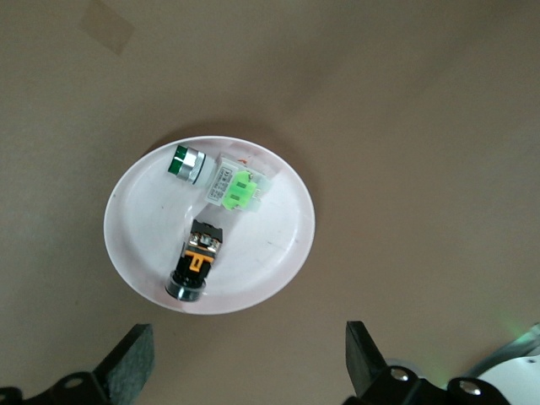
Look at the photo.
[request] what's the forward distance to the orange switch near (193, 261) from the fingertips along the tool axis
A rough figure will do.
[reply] 12 cm more.
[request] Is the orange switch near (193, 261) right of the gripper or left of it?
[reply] I'd say left.
